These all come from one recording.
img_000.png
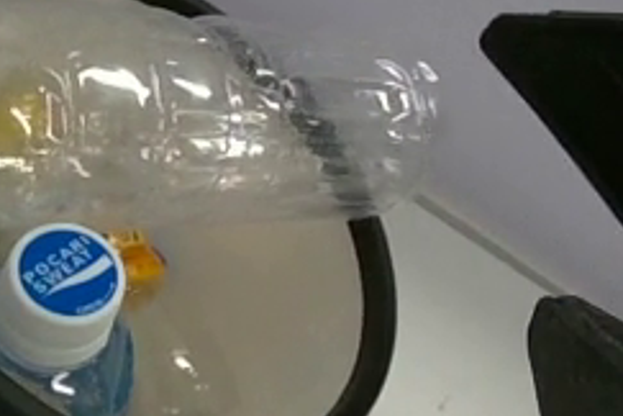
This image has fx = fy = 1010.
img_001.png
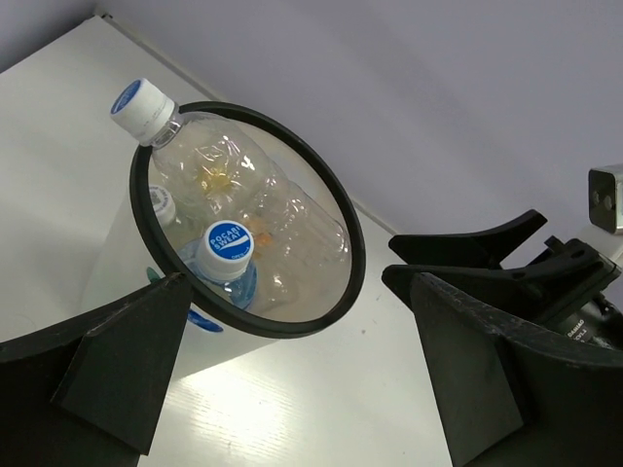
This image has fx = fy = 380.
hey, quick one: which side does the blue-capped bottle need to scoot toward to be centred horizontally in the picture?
right
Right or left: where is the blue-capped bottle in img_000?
left
